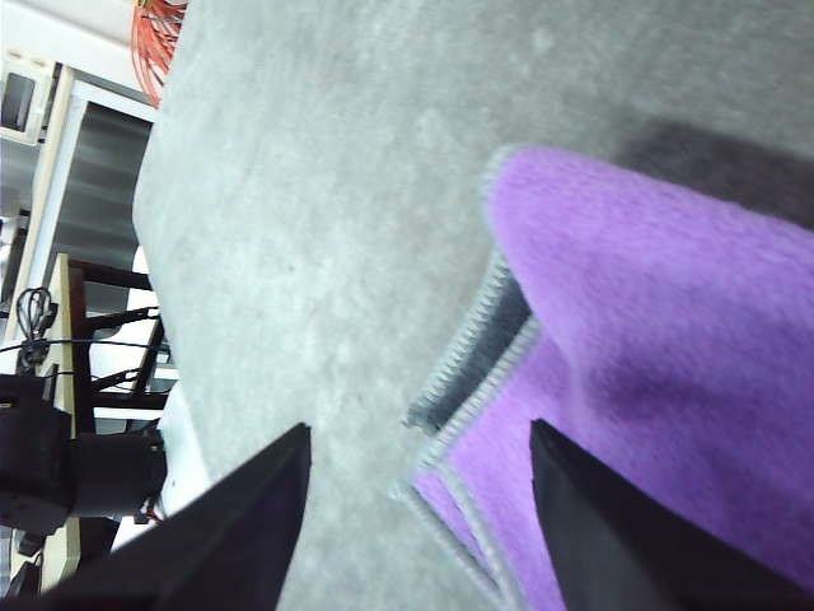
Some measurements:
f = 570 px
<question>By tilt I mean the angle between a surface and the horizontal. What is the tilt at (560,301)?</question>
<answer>approximately 28 degrees</answer>
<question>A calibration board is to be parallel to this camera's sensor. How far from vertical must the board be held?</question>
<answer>approximately 36 degrees</answer>
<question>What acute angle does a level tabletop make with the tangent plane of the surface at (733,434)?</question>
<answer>approximately 12 degrees</answer>
